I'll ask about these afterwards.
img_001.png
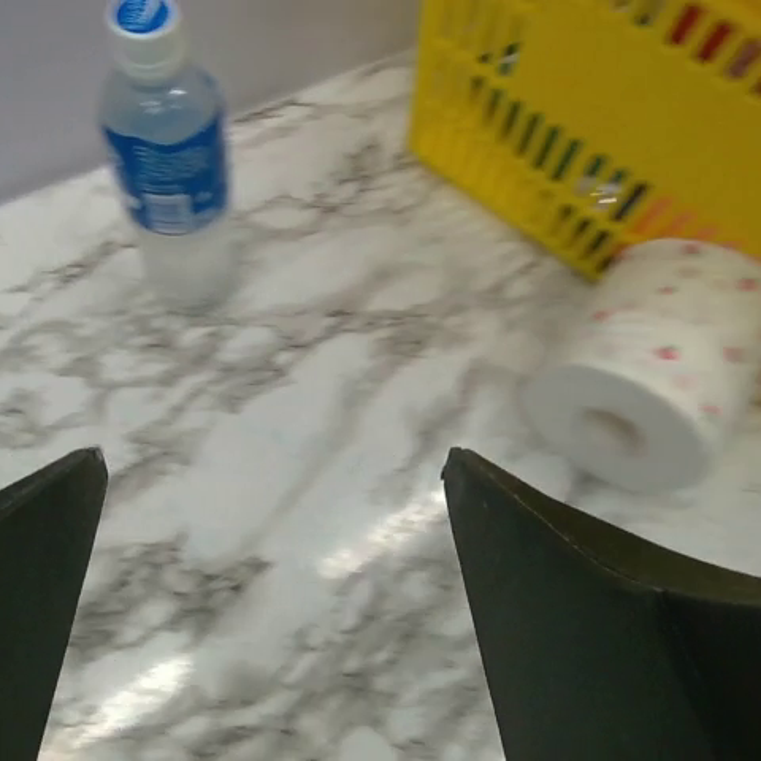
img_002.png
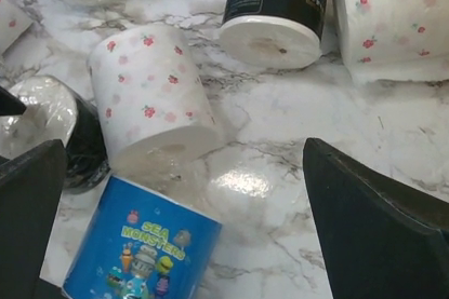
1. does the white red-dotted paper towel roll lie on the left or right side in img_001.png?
right
